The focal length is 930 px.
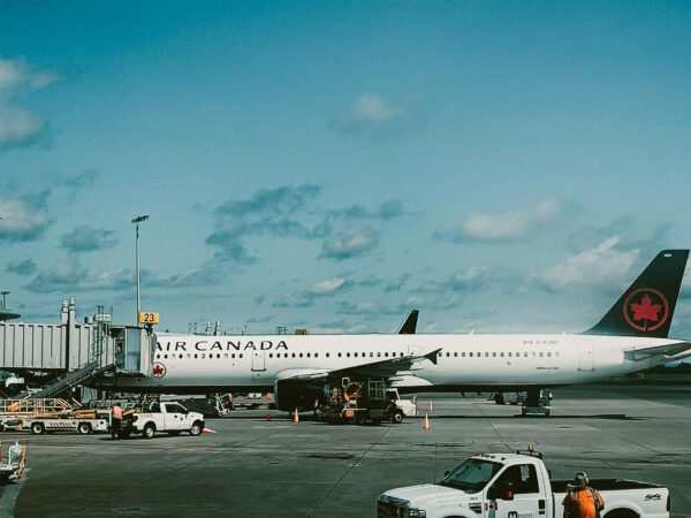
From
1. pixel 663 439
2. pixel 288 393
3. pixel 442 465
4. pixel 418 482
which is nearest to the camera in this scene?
pixel 418 482

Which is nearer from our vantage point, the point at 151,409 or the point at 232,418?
the point at 151,409

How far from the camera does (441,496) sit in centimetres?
1458

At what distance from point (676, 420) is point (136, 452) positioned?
106 feet

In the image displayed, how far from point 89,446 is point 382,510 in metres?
23.6

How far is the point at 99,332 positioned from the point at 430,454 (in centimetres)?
2846

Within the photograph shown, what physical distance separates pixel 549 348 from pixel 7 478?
123 feet

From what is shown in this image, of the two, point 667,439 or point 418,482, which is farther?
point 667,439

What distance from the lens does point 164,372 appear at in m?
56.1

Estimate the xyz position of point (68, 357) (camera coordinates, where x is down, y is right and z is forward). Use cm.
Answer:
(562, -1581, 5285)

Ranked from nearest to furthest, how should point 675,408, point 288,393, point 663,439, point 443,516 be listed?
point 443,516 < point 663,439 < point 288,393 < point 675,408

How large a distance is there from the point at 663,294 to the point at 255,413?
1089 inches

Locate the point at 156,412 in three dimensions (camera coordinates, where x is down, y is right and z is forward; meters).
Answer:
(6.85, -8.44, 41.32)

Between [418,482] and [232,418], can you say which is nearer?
[418,482]

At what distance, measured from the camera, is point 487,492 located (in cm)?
1477

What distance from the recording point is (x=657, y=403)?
76648mm

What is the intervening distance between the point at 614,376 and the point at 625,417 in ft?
8.12

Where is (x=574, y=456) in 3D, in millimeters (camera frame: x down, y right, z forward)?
(6601, 7634, 31318)

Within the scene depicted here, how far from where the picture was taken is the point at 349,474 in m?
25.9

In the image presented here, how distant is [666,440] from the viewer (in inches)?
1519

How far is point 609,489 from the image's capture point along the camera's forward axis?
48.7 ft

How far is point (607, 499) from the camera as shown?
1458cm

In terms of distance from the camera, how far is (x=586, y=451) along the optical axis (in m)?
33.1
